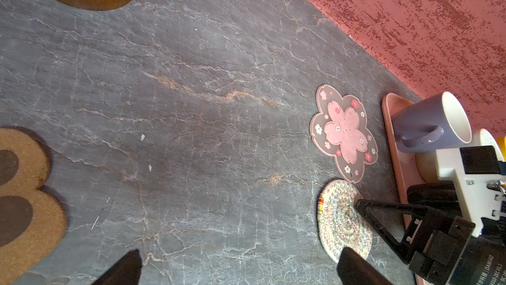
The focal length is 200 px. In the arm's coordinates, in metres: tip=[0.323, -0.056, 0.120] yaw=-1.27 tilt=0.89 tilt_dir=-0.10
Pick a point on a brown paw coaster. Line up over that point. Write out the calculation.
Brown paw coaster: at (10, 219)
Spot straight below the gripper: (186, 241)
Gap right in the picture: about -0.124 m
Gap up in the picture: about 0.020 m
Picture right, in the arm's axes = (cos(yaw), sin(yaw)) = (cos(-1.27), sin(-1.27)) = (0.296, -0.955)
Picture up, in the arm's axes = (-sin(yaw), cos(yaw)) = (0.955, 0.296)
Move = gap right * picture right + gap up * picture up = -0.124 * (0.296, -0.955) + 0.020 * (0.955, 0.296) = (-0.018, 0.124) m
New position = tip + move = (0.323, -0.056) + (-0.018, 0.124) = (0.305, 0.068) m
Length of the move = sqrt((-0.018)^2 + 0.124^2) = 0.125 m
Lined up to begin with (within 0.02 m)? 0.125 >= 0.02, so no
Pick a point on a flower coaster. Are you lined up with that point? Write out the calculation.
Flower coaster: at (342, 137)
Spot straight below the gripper: (186, 241)
Gap right in the picture: about 0.237 m
Gap up in the picture: about 0.134 m
Picture right, in the arm's axes = (cos(yaw), sin(yaw)) = (cos(-1.27), sin(-1.27)) = (0.296, -0.955)
Picture up, in the arm's axes = (-sin(yaw), cos(yaw)) = (0.955, 0.296)
Move = gap right * picture right + gap up * picture up = 0.237 * (0.296, -0.955) + 0.134 * (0.955, 0.296) = (0.198, -0.187) m
New position = tip + move = (0.323, -0.056) + (0.198, -0.187) = (0.521, -0.243) m
Length of the move = sqrt(0.198^2 + (-0.187)^2) = 0.272 m
Lined up (within 0.02 m)? 0.272 >= 0.02, so no
